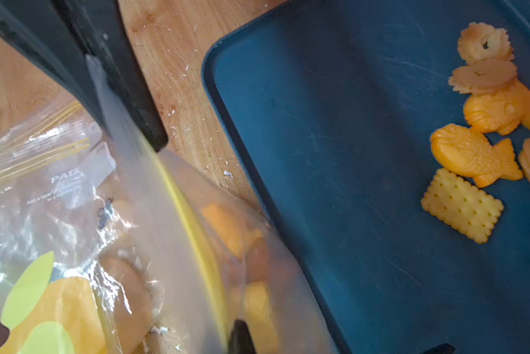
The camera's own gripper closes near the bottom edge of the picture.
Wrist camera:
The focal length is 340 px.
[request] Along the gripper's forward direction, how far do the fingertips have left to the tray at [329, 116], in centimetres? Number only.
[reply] 20.0
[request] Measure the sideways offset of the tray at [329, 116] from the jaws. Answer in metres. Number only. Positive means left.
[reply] -0.082
